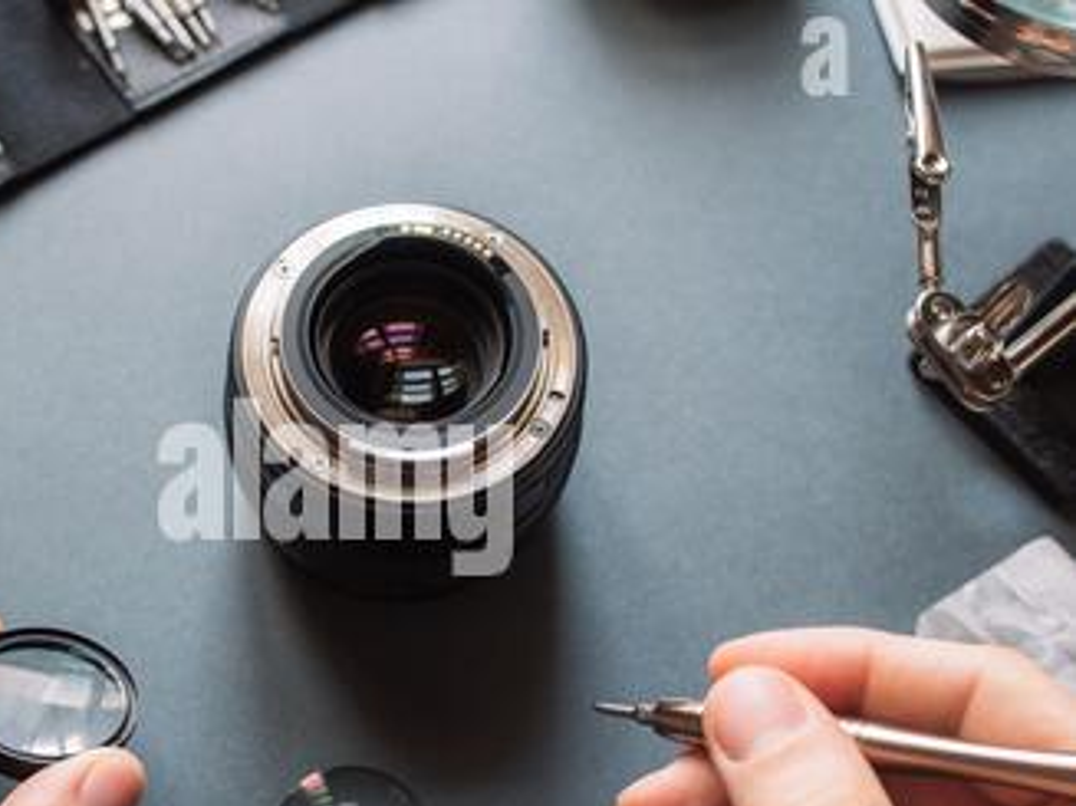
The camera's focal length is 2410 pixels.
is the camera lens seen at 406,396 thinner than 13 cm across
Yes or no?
Yes
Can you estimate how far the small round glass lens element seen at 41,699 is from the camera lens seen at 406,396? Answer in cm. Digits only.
9.8
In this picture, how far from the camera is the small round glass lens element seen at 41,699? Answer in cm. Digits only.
48.8
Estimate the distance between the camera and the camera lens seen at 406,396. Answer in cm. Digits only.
50.3
